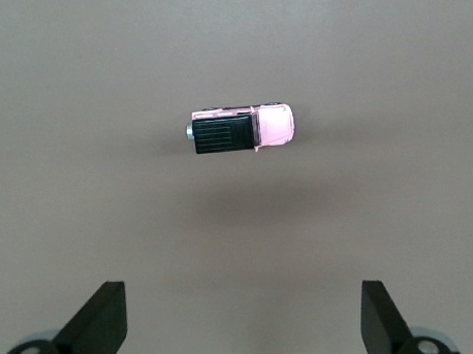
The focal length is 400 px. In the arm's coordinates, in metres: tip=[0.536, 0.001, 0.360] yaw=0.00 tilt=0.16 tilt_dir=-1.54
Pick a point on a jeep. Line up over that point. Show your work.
Jeep: at (243, 128)
Going straight down, the gripper lands at: (259, 123)
Error right in the picture ≈ -0.019 m
Error up in the picture ≈ -0.004 m
Picture right, in the arm's axes = (cos(yaw), sin(yaw)) = (cos(0.00), sin(0.00)) = (1.000, 0.000)
Picture up, in the arm's axes = (-sin(yaw), cos(yaw)) = (0.000, 1.000)
Move = error right × picture right + error up × picture up = -0.019 × (1.000, 0.000) + (-0.004) × (0.000, 1.000) = (-0.019, -0.004) m
Target = tip + move = (0.536, 0.001) + (-0.019, -0.004) = (0.517, -0.003) m
Distance to move = √((-0.019)² + (-0.004)²) = 0.019 m
Lined up to begin with (within 0.02 m)? 0.019 < 0.02, so yes
